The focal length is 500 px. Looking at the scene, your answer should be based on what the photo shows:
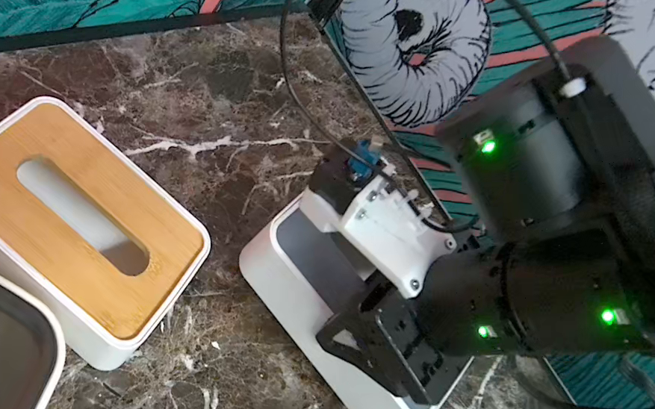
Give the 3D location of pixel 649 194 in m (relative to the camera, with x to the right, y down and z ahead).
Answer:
(0.114, -0.001, 0.234)

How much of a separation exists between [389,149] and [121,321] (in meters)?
0.450

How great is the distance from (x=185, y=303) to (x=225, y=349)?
0.051 m

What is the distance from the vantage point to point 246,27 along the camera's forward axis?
0.649m

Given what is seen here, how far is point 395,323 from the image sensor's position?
312 mm

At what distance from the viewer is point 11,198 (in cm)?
31.2

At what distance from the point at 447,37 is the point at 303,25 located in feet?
0.581

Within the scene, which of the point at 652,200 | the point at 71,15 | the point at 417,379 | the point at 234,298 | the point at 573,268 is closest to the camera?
the point at 652,200

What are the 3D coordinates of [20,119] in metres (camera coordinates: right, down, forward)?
(-0.231, -0.063, 0.344)

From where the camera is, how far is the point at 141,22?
0.573 meters

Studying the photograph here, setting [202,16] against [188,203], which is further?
[202,16]

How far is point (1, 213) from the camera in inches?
11.89

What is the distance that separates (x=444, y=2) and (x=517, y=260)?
504mm

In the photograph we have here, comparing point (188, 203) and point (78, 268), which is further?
point (188, 203)

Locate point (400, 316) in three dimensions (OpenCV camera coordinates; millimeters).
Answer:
(39, 64, 316)

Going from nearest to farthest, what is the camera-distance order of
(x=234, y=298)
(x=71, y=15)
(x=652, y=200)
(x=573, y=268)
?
(x=652, y=200) → (x=573, y=268) → (x=234, y=298) → (x=71, y=15)

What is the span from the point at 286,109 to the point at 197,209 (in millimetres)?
192

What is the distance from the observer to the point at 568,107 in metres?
0.238

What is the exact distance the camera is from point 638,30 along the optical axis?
60.6 centimetres

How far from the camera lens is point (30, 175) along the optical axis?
1.091 feet

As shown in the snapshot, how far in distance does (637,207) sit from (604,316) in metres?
0.045

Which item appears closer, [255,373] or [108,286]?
[108,286]

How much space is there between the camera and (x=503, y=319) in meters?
0.285
